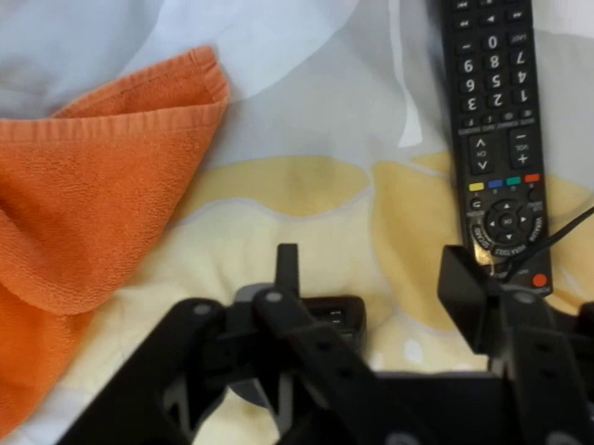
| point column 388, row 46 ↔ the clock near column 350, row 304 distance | 15.8 cm. |
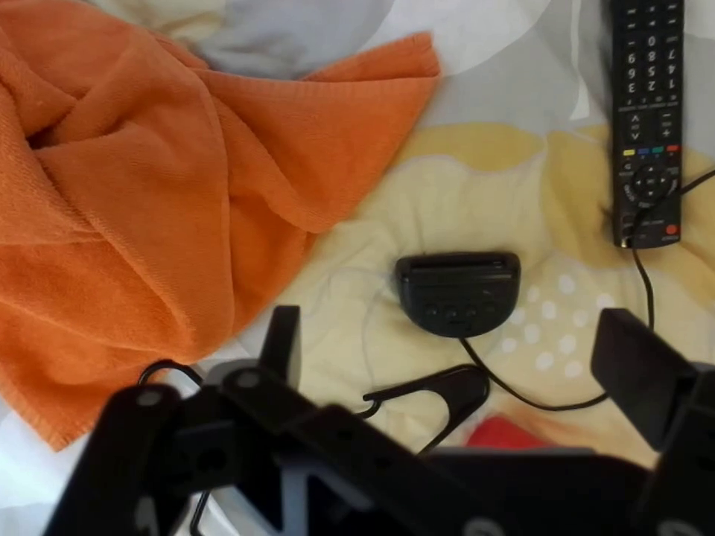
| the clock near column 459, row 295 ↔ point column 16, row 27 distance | 37.0 cm. |
